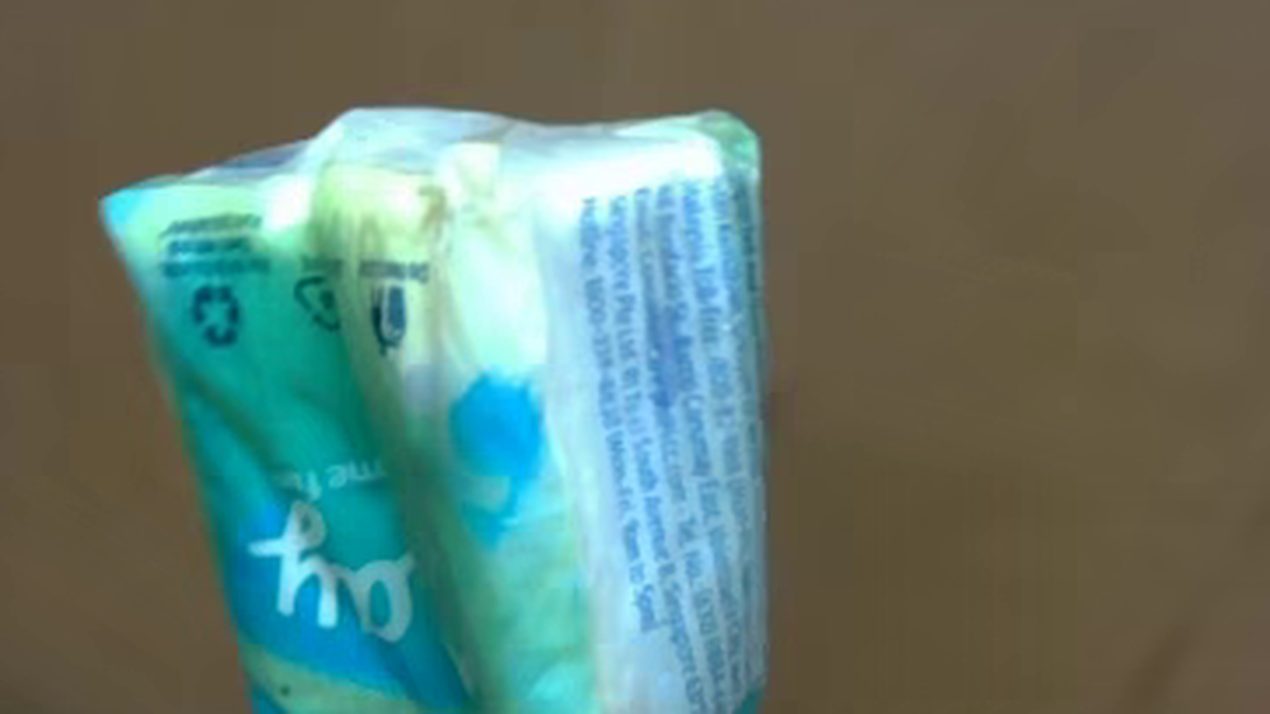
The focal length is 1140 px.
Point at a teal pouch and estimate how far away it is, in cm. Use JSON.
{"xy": [446, 288], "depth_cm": 7.0}
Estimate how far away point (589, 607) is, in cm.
7.7
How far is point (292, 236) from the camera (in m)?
0.08
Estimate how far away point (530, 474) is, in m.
0.07
